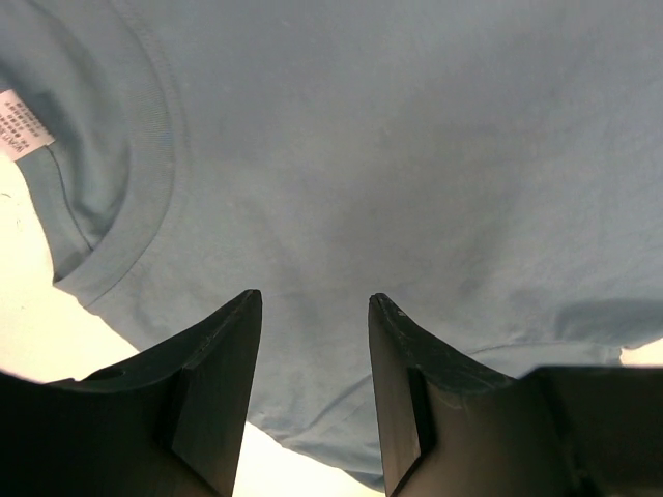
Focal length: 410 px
Is the spot at (485, 334) nearer to the point the photo was taken from than the white label located at (23, 122)? Answer: Nope.
Say whether the spot at (517, 222) sits closer to the lens than the spot at (450, 92) does. Answer: Nope.
What's the distance to the collar located at (134, 176) from the camera position? Answer: Around 8.0 inches.
17 inches — is the spot at (17, 305) closer than that to the camera? Answer: Yep.
What depth does the camera see the spot at (195, 318) at? Answer: Around 9.6 inches.
